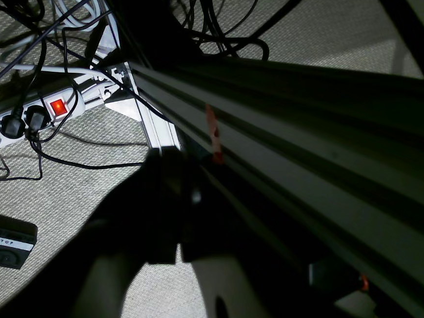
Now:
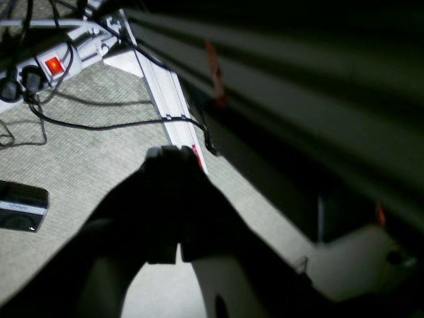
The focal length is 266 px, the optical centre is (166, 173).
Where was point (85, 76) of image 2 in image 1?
[86, 117]
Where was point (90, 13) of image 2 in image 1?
[96, 63]
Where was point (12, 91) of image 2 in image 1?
[15, 128]
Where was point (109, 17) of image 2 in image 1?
[113, 68]
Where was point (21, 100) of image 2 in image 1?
[22, 136]
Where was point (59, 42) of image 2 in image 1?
[65, 86]
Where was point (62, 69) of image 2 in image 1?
[65, 111]
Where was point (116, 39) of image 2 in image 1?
[119, 87]
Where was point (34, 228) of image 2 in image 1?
[18, 265]
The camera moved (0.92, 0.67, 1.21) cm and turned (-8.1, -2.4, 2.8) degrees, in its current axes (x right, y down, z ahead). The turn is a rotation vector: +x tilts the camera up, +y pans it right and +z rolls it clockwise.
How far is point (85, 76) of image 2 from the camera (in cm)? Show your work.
Same point in image 1: (86, 117)
Lens distortion: small
With the camera's turn undone = (86, 117) rotated by (8.1, 2.4, -2.8) degrees = (91, 81)
Parallax in x = 91 - 85 = 6 px, too small to triangulate
Depth by eye ≈ 55.3 cm
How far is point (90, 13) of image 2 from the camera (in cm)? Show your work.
Same point in image 1: (96, 63)
Lens distortion: small
With the camera's turn undone = (96, 63) rotated by (8.1, 2.4, -2.8) degrees = (97, 21)
Parallax in y = 21 - 13 = 8 px, too small to triangulate
Depth by eye ≈ 44.5 cm
